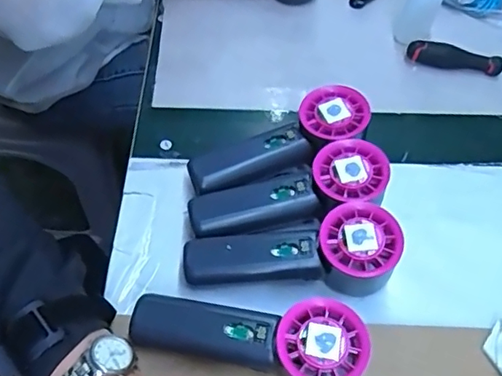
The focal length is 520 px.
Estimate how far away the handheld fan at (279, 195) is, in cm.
41.2
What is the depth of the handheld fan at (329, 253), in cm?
39.0
